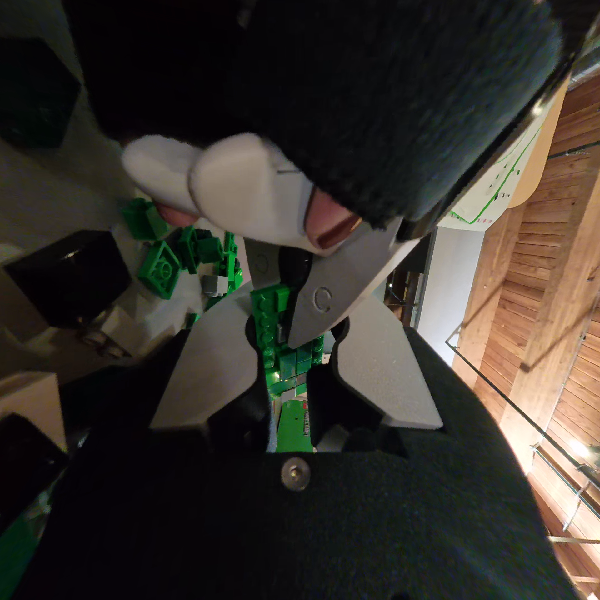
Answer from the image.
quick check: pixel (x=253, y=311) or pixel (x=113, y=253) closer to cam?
Pixel (x=113, y=253)
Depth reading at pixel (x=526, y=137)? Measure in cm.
Around 32 centimetres
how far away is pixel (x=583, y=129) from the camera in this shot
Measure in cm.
Around 264 centimetres
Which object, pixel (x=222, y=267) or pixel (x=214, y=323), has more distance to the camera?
Pixel (x=222, y=267)
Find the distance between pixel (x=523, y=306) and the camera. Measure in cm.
Around 325 centimetres
